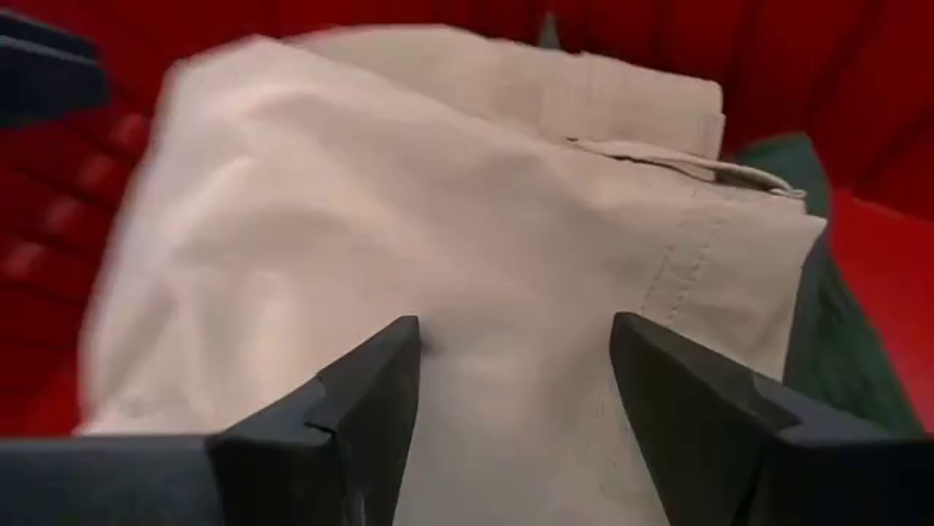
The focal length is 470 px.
How close are the fingertips to the cloth near column 280, row 233, distance-wise?
(a) 0.037m
(b) 0.069m
b
